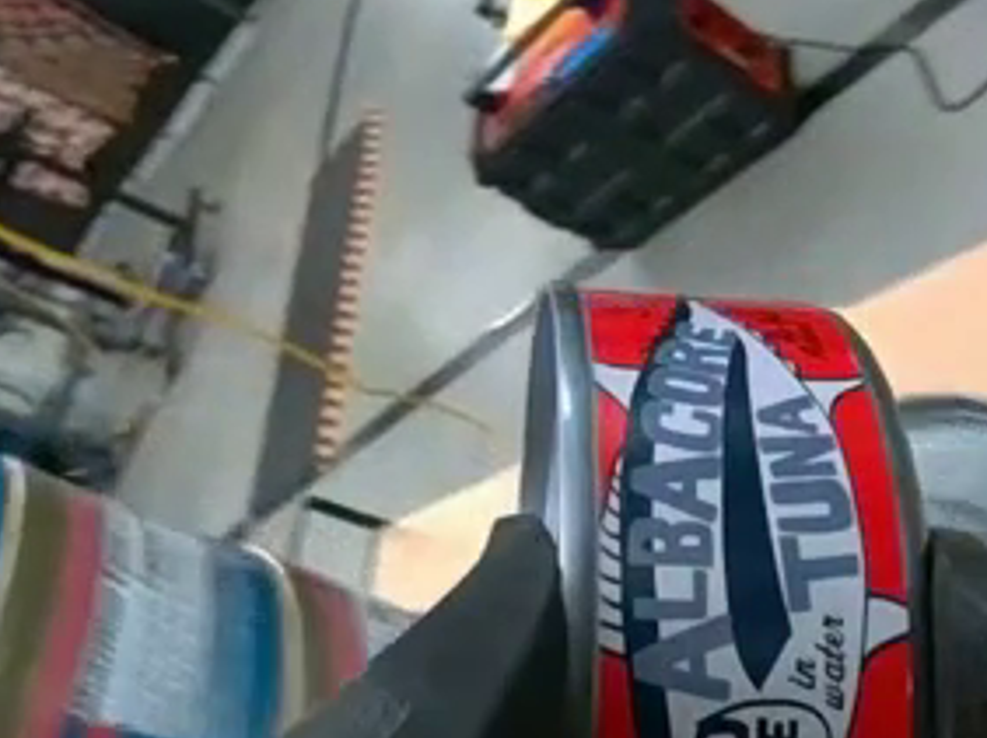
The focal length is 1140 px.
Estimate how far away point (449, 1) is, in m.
3.847
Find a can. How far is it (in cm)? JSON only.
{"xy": [715, 480], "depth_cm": 9.8}
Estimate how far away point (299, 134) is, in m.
4.554
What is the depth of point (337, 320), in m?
3.477
